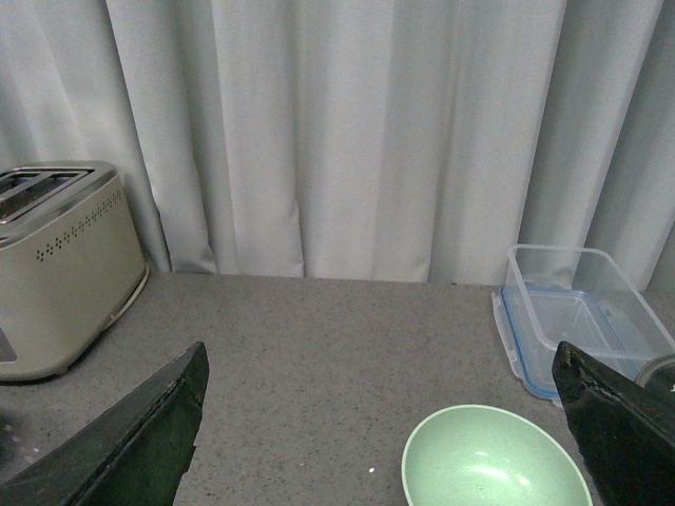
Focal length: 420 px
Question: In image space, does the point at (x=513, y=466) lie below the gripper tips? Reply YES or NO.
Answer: YES

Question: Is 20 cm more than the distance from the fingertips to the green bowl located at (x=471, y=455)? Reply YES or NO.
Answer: NO

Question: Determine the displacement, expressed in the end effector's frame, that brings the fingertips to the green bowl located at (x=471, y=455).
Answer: 11.0 cm right, then 26.7 cm down, then 15.7 cm forward

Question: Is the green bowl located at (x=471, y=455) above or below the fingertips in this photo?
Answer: below

